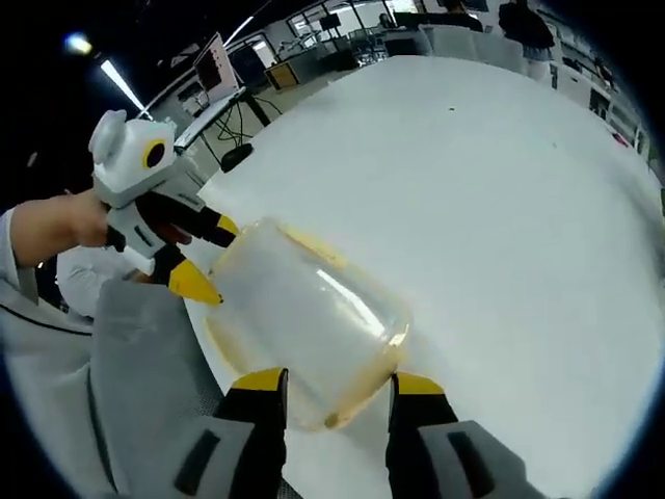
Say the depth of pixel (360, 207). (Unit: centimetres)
Approximately 26 centimetres.
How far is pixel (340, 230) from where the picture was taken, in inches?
Looks like 10 inches.
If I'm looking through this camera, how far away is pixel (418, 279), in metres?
It's roughly 0.20 metres from the lens.
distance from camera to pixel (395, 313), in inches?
Estimated at 7 inches.
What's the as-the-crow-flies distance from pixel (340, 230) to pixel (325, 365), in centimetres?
About 15 centimetres.
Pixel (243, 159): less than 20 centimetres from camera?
no
